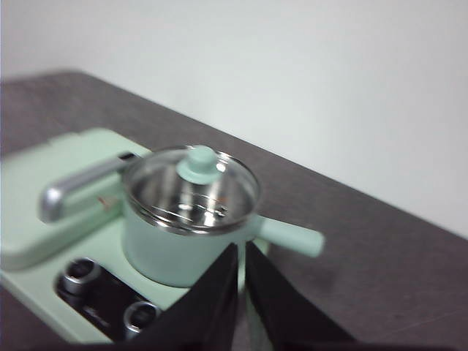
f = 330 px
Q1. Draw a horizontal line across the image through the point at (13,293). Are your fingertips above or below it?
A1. above

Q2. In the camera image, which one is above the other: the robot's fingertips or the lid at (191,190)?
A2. the lid at (191,190)

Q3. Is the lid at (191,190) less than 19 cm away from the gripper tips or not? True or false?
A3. false

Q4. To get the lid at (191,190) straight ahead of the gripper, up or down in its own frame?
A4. down

